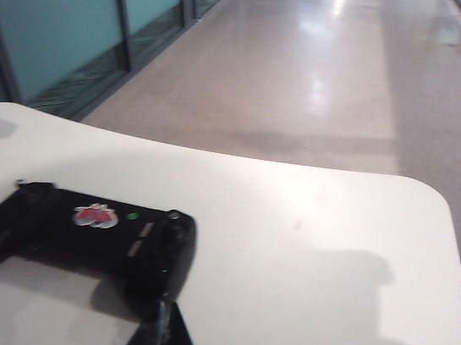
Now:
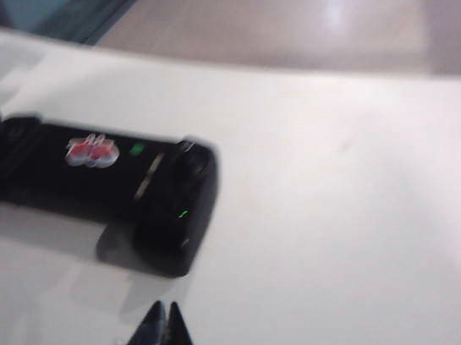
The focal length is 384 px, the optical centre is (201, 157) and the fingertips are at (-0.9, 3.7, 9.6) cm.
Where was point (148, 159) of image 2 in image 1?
[140, 225]
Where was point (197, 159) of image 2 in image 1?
[181, 226]
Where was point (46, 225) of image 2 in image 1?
[51, 276]
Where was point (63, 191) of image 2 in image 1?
[69, 247]
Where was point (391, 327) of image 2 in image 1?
out of view
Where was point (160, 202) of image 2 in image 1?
[148, 259]
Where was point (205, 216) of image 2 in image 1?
[182, 274]
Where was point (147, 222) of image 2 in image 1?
[137, 275]
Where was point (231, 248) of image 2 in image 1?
[201, 302]
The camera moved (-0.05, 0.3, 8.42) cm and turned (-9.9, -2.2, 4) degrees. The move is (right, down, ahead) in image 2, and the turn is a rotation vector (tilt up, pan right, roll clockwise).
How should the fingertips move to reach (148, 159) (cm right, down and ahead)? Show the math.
Same point in image 1: (140, 225)
Lens distortion: small, but there's too little parallax to triangulate reliably
Depth ≈ 31.3 cm
Right of the camera = (x - centre x) · depth / focal length = (148 - 201) · 31.3 / 384 = -4.3 cm
Down from the camera = (y - centre y) · depth / focal length = (159 - 157) · 31.3 / 384 = 0.2 cm
Offset = (right, down, depth) - fingertips = (-4.3, 0.2, 31.3) - (-0.9, 3.7, 9.6) = (-3.4, -3.5, 21.7) cm
Is that point where the fingertips would close? no
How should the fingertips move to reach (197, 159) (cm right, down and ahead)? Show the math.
Same point in image 1: (181, 226)
Lens distortion: small
Without the rotation = (181, 226) rotated by (9.9, 2.2, -4) degrees = (198, 160)
Shift in x = 198 - 197 = 1 px, too small to triangulate
Depth ≈ 30.1 cm
Right of the camera = (x - centre x) · depth / focal length = (197 - 201) · 30.1 / 384 = -0.3 cm
Down from the camera = (y - centre y) · depth / focal length = (159 - 157) · 30.1 / 384 = 0.2 cm
Offset = (right, down, depth) - fingertips = (-0.3, 0.2, 30.1) - (-0.9, 3.7, 9.6) = (0.6, -3.5, 20.5) cm
Is that point where the fingertips would close? no
